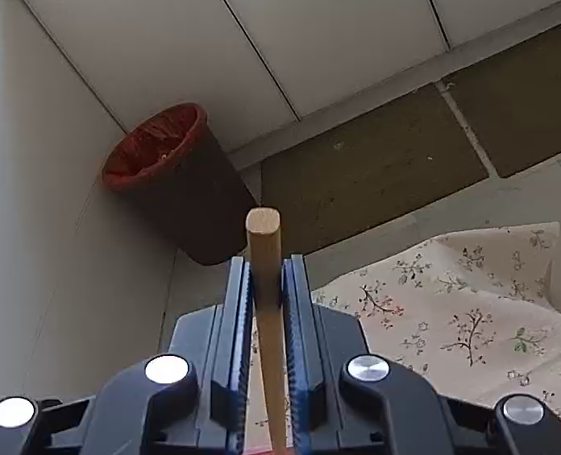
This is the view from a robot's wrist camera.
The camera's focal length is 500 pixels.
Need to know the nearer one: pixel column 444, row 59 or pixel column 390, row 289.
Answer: Pixel column 390, row 289
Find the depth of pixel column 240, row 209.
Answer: Approx. 108.8 cm
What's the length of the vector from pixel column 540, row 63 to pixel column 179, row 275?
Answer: Approx. 98.7 cm
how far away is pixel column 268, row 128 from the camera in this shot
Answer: Approx. 120.5 cm
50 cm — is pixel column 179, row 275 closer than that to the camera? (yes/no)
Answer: No
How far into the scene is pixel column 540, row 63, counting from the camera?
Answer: Approx. 99.6 cm
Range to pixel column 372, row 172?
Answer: Approx. 106.3 cm
